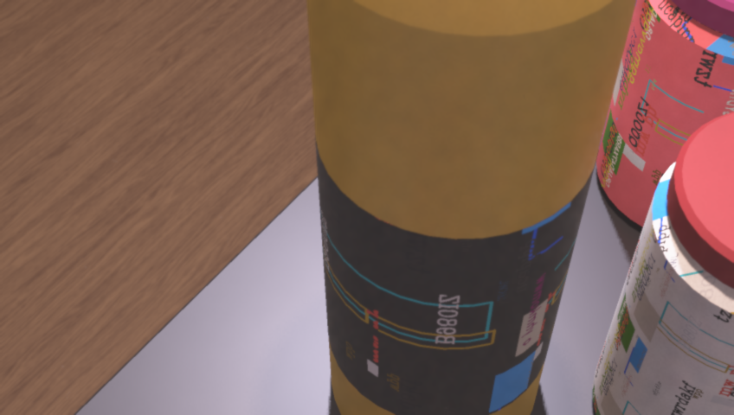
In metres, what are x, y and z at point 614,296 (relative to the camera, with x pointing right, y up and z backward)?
(0.111, -0.040, -0.472)

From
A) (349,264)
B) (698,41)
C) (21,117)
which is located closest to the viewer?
(349,264)

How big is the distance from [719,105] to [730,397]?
0.124m

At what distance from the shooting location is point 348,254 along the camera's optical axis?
0.332m

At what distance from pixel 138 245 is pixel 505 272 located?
4.291 ft

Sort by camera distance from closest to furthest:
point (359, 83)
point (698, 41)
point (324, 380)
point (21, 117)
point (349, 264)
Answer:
point (359, 83), point (349, 264), point (698, 41), point (324, 380), point (21, 117)

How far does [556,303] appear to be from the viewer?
0.366 metres

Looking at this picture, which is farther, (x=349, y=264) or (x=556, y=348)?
(x=556, y=348)

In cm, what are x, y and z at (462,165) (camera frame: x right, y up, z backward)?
(2.5, 1.1, -27.4)

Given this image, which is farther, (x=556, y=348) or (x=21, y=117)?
(x=21, y=117)

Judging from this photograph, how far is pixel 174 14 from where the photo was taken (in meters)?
1.885

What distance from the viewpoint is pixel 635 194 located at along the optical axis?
47.8cm

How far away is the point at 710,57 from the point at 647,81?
37 millimetres

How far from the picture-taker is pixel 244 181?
1.641 meters

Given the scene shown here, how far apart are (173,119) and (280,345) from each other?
1315 millimetres

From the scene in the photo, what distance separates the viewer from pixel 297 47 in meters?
1.831

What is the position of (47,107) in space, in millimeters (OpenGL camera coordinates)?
(-531, 166, -1743)

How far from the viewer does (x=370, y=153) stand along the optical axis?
0.284 metres

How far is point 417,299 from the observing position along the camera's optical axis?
32.7cm

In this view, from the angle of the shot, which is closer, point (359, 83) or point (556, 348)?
point (359, 83)

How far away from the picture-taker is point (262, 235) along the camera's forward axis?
0.494 m

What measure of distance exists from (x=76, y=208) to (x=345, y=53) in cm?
141.8

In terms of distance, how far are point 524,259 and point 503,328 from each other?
37mm
